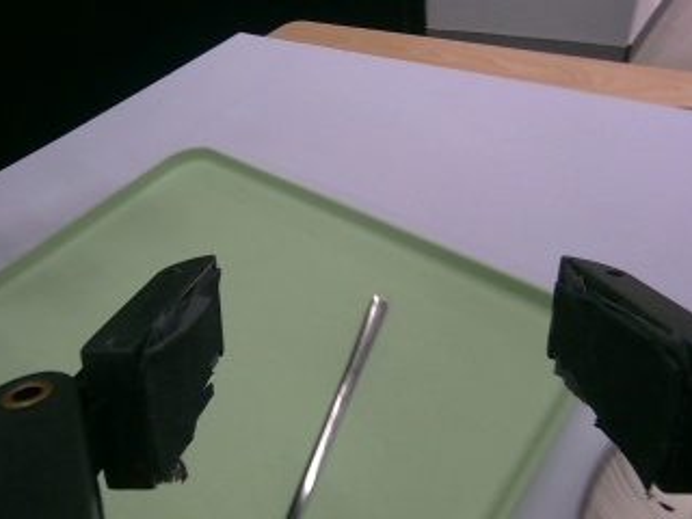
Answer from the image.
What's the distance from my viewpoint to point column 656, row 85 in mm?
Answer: 421mm, roughly.
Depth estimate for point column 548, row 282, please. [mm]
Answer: 276mm.
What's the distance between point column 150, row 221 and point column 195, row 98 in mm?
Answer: That's roughly 209mm.
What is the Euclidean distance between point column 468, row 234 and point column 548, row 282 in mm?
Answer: Around 61mm, point to point.
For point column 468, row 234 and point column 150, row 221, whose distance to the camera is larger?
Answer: Point column 150, row 221 is farther.
